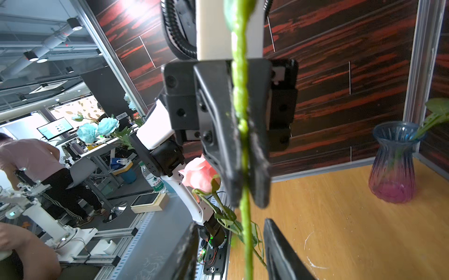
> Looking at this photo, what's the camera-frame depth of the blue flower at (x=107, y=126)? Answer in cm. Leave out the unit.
66.1
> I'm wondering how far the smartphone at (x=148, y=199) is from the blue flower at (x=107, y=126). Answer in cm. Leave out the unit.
45.3
